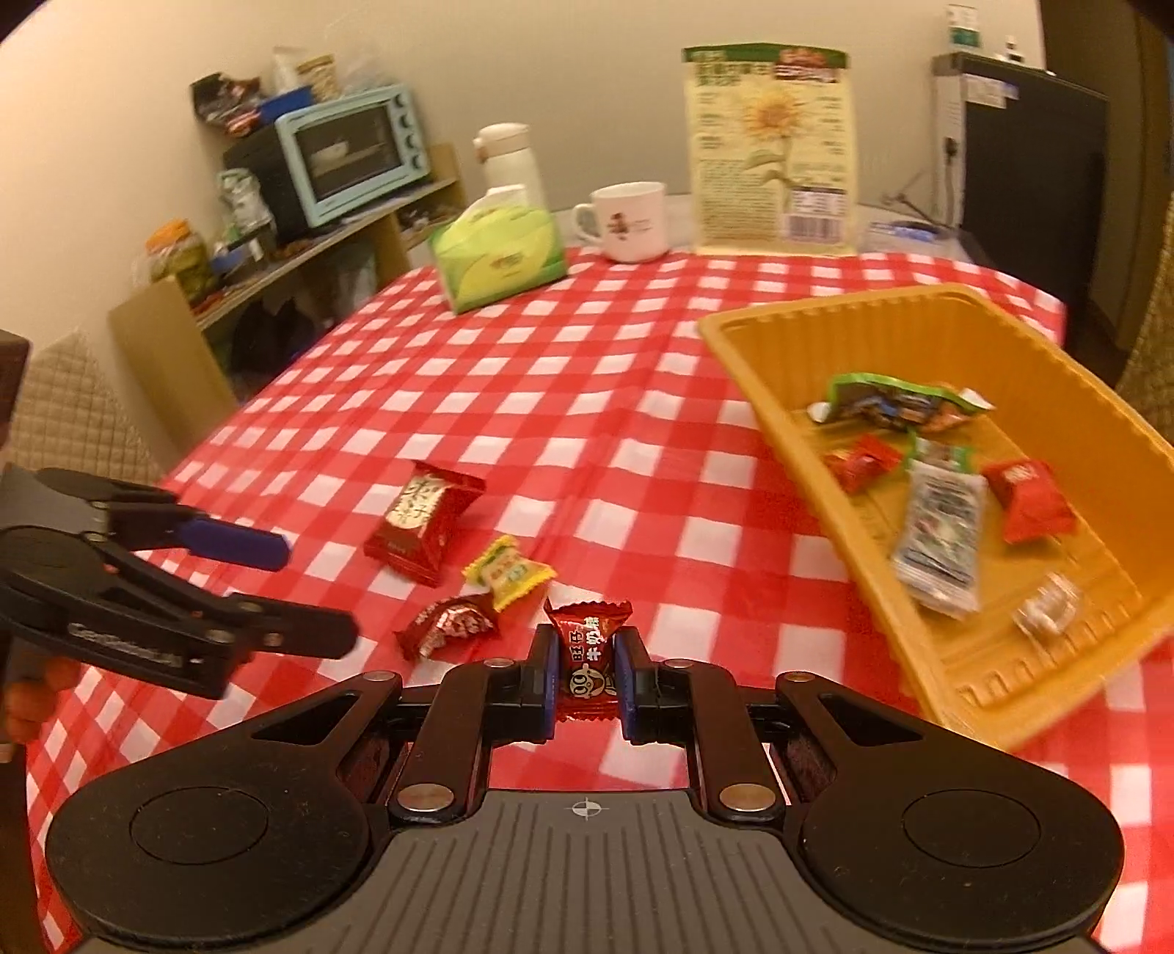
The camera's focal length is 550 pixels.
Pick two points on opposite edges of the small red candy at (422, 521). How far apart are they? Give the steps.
Physical span ≈ 6.3 cm
Edge pixels: (397, 571), (448, 470)
Span in pixels = √((448 - 397)² + (571 - 470)²) = 113 px
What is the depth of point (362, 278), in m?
1.210
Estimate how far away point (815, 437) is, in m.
0.308
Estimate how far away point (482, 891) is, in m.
0.043
